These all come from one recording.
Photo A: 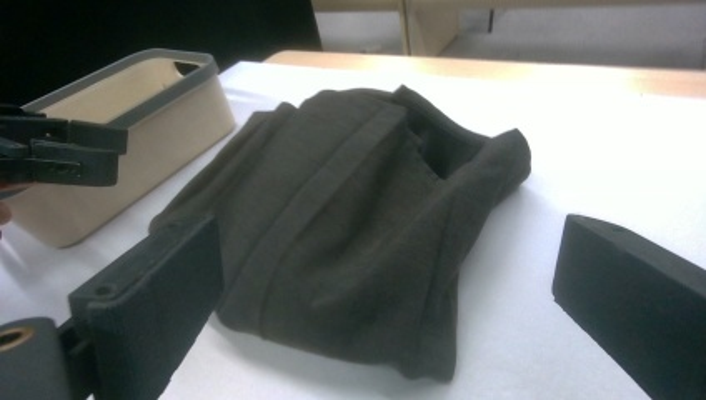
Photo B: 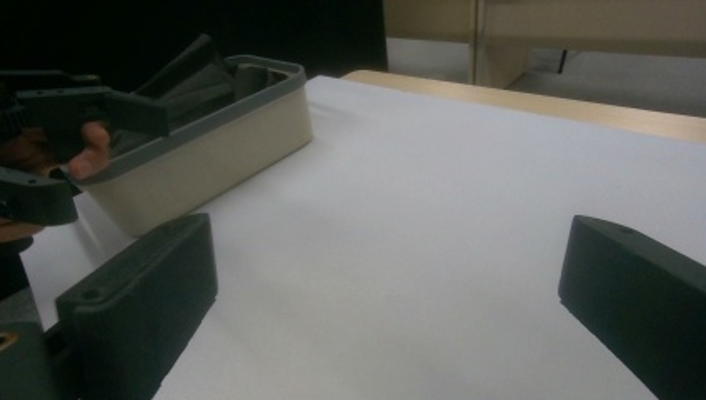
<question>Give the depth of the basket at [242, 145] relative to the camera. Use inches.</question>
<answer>15.8 in</answer>
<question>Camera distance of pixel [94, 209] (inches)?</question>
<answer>17.0 in</answer>
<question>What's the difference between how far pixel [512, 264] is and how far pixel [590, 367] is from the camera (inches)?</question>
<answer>2.6 in</answer>
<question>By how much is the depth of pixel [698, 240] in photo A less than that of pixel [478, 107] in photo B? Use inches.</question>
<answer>9.4 in</answer>
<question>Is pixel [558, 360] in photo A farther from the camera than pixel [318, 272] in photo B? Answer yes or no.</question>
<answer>no</answer>
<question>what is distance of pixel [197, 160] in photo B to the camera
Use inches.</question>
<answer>14.6 in</answer>
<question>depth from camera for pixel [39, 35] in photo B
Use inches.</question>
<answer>28.5 in</answer>
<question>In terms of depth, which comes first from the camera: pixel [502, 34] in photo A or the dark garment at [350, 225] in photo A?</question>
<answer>the dark garment at [350, 225] in photo A</answer>
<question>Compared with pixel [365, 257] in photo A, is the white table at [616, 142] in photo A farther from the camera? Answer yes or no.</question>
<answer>yes</answer>
